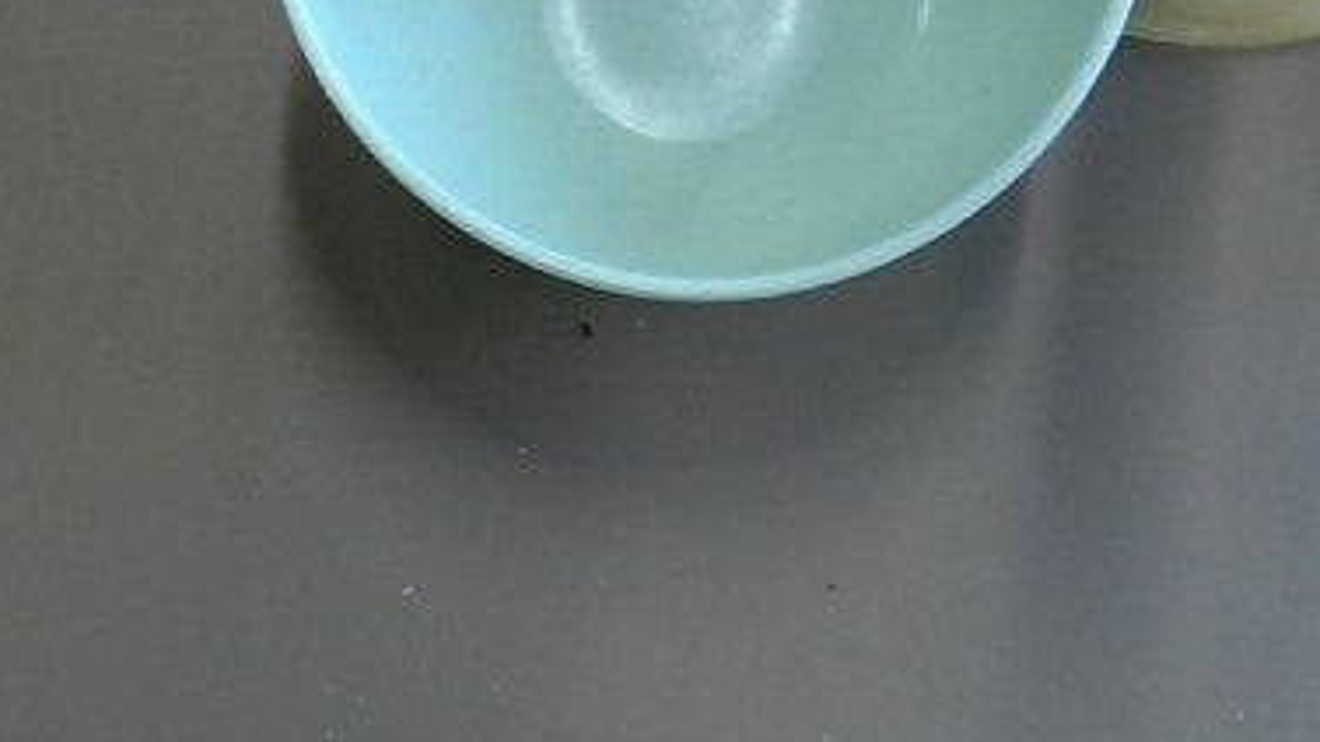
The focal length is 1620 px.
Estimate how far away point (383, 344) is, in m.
0.301
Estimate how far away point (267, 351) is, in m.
0.301
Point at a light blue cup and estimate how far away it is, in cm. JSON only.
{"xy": [688, 33], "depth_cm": 29.3}
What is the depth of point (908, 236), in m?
0.243
